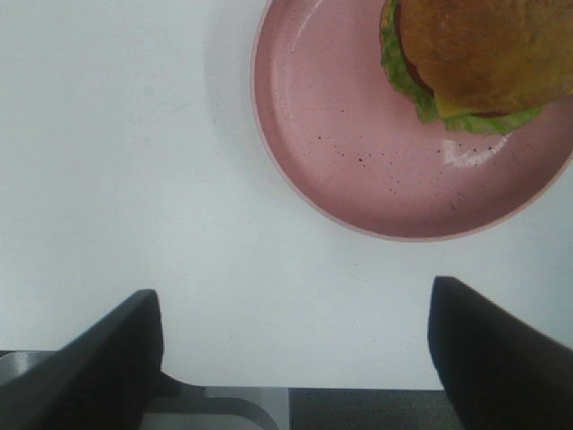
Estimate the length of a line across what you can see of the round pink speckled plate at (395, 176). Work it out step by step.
Physical size ~ 19.7 cm
Edges: (254, 55), (532, 199)
Apparent size = sqrt((532 - 254)**2 + (199 - 55)**2) = 313 px
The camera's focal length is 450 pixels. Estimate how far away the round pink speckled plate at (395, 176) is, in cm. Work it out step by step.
Distance from the camera = focal length * physical size / apparent size = 450 * 19.7 / 313 = 28.3 cm
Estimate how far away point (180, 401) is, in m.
0.331
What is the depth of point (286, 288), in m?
0.318
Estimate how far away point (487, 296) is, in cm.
31.3
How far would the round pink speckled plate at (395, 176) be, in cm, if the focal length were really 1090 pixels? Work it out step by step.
Distance from the camera = focal length * physical size / apparent size = 1090 * 19.7 / 313 = 68.6 cm
